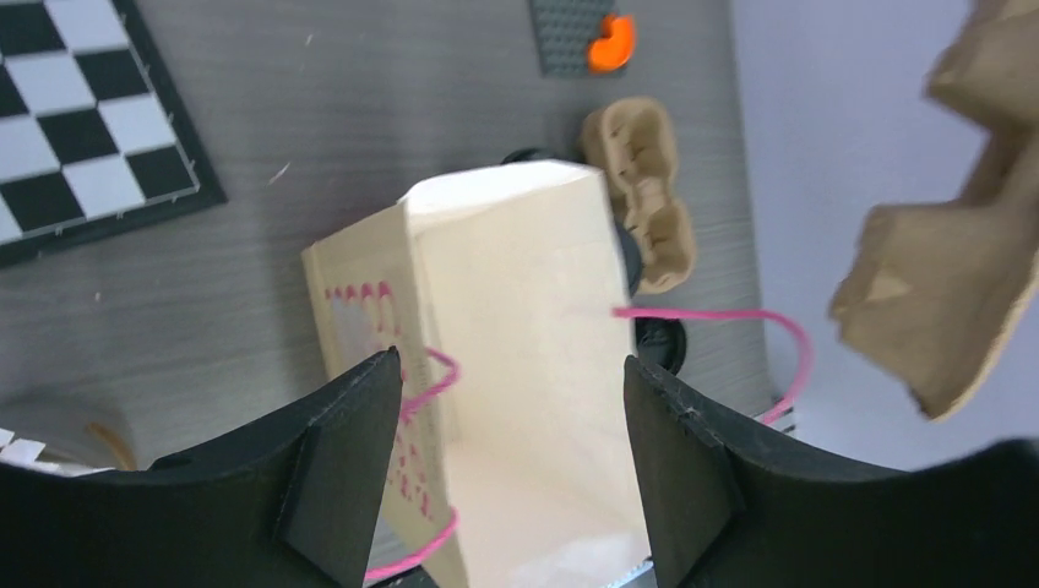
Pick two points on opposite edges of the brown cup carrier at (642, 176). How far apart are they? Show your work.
True size: about 21.3 cm
Edge pixels: (613, 102), (683, 279)
Apparent size = sqrt((683 - 613)^2 + (279 - 102)^2) = 190 px
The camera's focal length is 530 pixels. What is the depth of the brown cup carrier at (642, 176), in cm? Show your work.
Depth = focal length * true size / apparent size = 530 * 21.3 / 190 = 59.4 cm
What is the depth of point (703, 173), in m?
0.754
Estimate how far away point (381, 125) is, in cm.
49.6
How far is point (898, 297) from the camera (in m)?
0.232
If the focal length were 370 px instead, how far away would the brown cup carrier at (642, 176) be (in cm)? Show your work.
Depth = focal length * true size / apparent size = 370 * 21.3 / 190 = 41.5 cm
